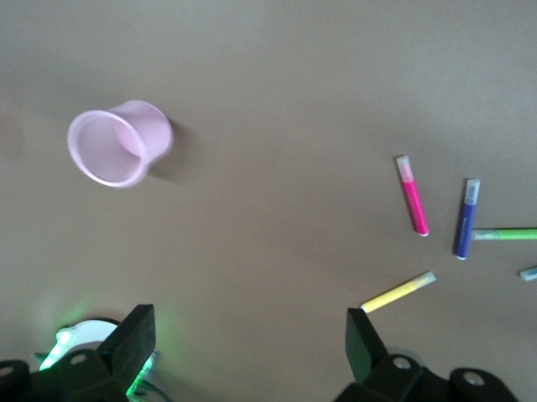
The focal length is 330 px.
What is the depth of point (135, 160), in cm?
45.6
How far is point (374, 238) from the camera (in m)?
0.503
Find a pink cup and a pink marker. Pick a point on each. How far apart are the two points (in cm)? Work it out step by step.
Pink cup: at (117, 144), depth ≈ 45.6 cm
Pink marker: at (412, 194), depth ≈ 45.9 cm
Gap in the image plane ≈ 42.2 cm
Depth gap = 45.9 - 45.6 = 0.3 cm
Straight-line distance = √(gap in the image plane² + depth gap²) = √(42.2² + 0.3²) = 42.2 cm
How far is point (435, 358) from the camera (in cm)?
60.6
